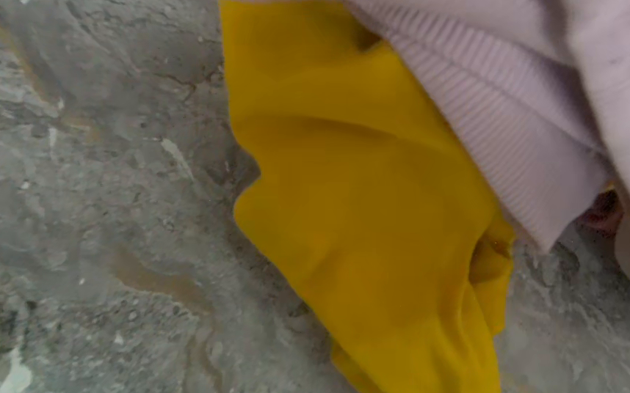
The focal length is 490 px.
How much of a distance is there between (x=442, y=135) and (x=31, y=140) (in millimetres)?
101

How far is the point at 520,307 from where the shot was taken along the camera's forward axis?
176mm

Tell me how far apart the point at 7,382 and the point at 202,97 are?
8.4cm

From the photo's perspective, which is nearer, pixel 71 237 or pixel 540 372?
pixel 71 237

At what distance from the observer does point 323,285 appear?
12.2 centimetres

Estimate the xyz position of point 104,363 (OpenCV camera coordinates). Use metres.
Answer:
(-0.055, 0.040, 0.125)

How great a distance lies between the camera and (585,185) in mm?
100

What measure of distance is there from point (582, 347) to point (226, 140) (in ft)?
0.481

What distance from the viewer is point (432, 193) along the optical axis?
0.352ft

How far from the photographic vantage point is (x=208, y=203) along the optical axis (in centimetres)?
13.8

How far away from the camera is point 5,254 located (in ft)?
0.390

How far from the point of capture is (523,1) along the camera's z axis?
0.067 m

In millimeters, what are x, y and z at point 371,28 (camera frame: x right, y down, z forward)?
(9, -26, 82)

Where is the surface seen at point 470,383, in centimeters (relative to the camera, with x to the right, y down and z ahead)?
(3.8, 4.4, 12.6)

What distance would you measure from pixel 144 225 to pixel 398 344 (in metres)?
0.072

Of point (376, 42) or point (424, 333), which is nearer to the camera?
point (376, 42)

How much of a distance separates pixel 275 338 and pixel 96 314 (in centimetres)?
4.9

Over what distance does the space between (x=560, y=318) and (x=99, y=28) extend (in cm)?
17.6

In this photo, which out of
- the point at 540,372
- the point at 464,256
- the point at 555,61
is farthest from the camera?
the point at 540,372

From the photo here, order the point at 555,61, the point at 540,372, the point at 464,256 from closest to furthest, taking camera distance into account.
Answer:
the point at 555,61, the point at 464,256, the point at 540,372

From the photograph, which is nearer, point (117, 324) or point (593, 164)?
point (593, 164)

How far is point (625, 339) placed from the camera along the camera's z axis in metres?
0.192

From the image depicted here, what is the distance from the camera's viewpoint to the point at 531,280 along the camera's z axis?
179mm
